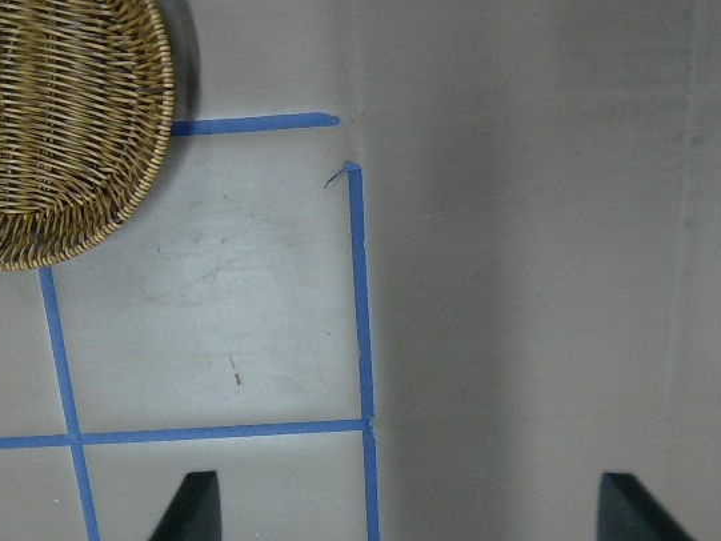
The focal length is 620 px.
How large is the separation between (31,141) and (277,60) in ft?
0.601

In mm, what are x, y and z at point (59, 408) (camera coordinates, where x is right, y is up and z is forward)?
(-239, -109, 481)

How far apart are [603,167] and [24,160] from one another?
0.413 m

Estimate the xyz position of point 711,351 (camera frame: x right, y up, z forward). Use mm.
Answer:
(270, -62, 482)

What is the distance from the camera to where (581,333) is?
0.476 m

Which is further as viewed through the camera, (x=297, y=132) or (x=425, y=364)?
(x=425, y=364)

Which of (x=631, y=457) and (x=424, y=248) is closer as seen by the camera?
(x=424, y=248)

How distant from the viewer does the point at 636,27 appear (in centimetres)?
43.2

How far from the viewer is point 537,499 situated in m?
0.505

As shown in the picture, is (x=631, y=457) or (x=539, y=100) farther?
(x=631, y=457)

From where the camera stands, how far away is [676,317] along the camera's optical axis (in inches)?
18.71

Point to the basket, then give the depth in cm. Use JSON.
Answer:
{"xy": [48, 140], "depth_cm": 43.3}

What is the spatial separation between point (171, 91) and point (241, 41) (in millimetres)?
65

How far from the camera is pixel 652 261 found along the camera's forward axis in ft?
1.528

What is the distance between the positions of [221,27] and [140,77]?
6.5 cm

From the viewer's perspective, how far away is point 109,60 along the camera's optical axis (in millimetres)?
422

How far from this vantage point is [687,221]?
0.461 metres

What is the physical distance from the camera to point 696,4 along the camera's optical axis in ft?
1.415
